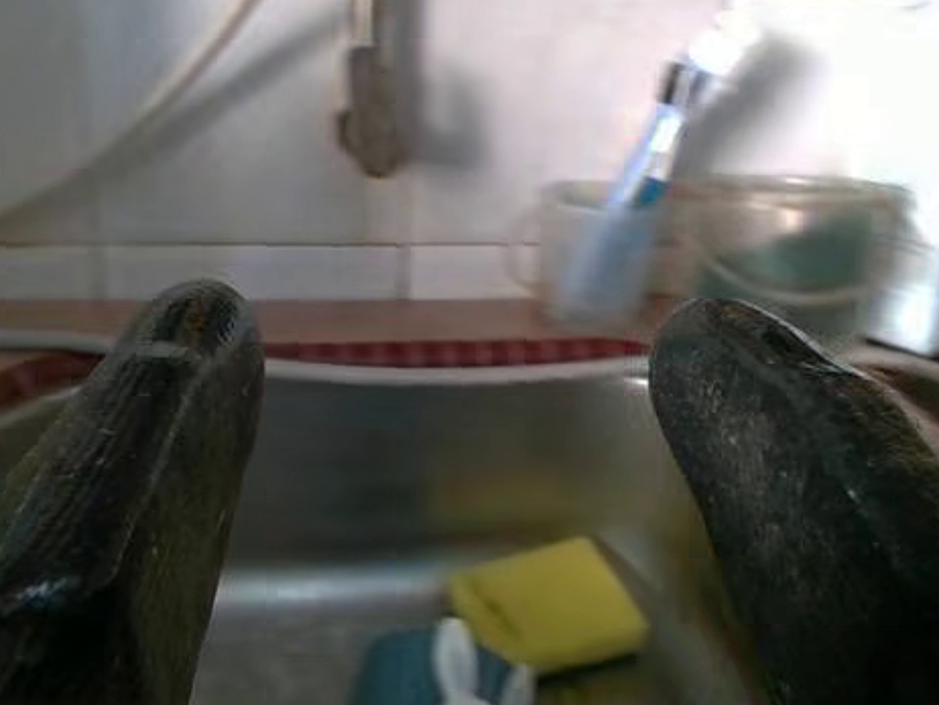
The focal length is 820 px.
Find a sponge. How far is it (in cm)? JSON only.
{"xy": [551, 600], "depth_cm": 44.8}
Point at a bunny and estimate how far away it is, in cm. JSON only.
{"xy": [462, 701], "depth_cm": 33.0}
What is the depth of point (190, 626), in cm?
7.5
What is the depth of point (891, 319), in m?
0.468
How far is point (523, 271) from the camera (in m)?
0.516
